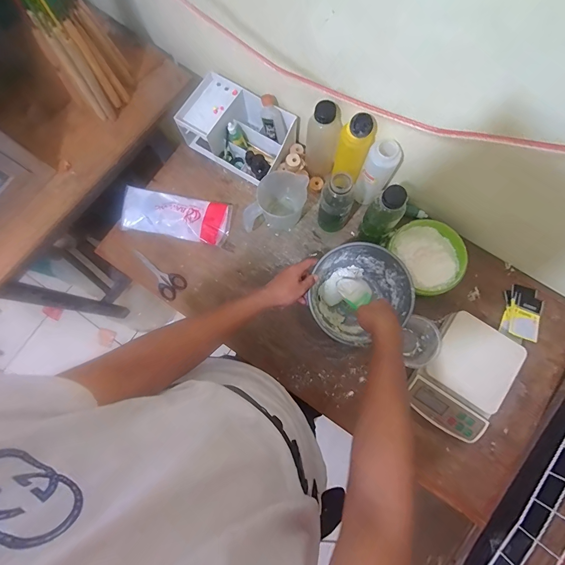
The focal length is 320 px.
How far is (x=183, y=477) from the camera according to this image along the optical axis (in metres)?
0.276

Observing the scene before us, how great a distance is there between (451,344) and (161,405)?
0.548m

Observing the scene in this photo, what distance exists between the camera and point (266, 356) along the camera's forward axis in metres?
0.708

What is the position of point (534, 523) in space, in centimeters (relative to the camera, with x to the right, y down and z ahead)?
(45.9, 43.8, 58.7)

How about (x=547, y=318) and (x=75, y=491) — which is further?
(x=547, y=318)

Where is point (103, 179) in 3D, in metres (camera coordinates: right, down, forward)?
(-0.409, -0.236, 0.738)

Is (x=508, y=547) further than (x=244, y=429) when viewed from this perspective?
Yes

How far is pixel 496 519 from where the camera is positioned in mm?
664

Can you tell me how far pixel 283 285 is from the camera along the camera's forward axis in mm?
564

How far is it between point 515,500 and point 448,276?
0.472 m

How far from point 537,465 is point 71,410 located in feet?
2.776

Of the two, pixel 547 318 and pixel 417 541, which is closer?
pixel 547 318

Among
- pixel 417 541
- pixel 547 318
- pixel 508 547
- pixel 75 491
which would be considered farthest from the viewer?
pixel 417 541

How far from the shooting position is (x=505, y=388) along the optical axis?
61.3 centimetres

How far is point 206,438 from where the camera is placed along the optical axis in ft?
1.084

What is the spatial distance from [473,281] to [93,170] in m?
0.875

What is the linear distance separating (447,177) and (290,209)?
1.098 feet

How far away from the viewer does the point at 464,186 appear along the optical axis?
0.671 meters

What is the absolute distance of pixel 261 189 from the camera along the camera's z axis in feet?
2.465

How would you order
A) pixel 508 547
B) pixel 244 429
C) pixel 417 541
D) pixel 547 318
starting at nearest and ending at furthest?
pixel 244 429, pixel 508 547, pixel 547 318, pixel 417 541

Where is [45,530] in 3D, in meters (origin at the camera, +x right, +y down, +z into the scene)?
(-0.143, 0.150, 0.195)

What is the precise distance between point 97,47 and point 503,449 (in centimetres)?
112.9

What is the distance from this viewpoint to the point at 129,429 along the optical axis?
1.003 ft
